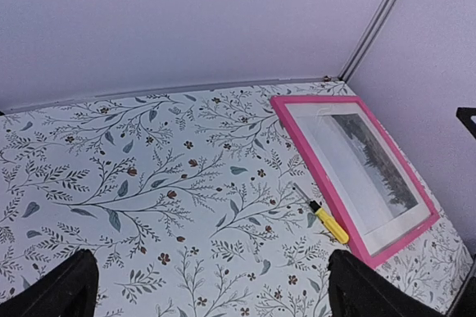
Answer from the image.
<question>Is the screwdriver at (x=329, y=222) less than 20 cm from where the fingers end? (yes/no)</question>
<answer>No.</answer>
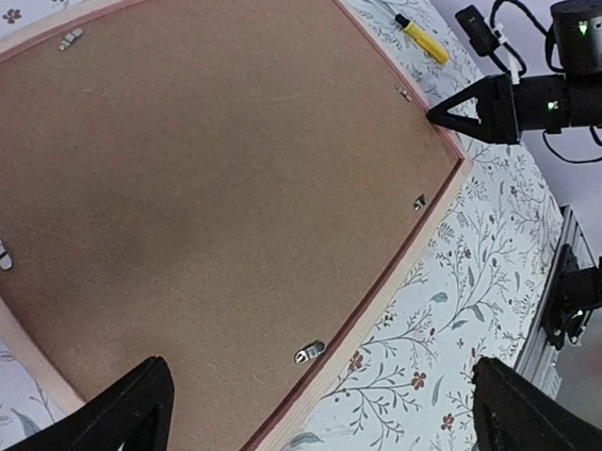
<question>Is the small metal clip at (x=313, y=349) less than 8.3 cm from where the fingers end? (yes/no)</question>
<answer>No.</answer>
